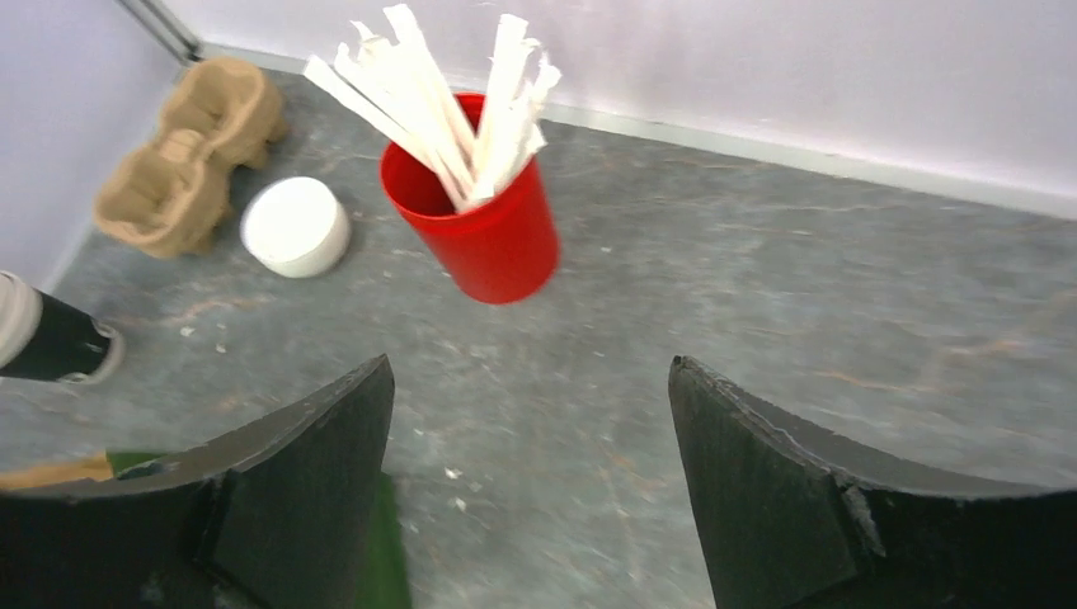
Q1. Measure the width of the round white plastic sip lid @ column 290, row 218 from the image. No need to be exact. Answer in a sentence.
A1. I'd put it at 93 mm.

Q2. I'd like the distance from the camera to the round white plastic sip lid @ column 290, row 218. No need to be exact. Tell me briefly.
A2. 514 mm or so.

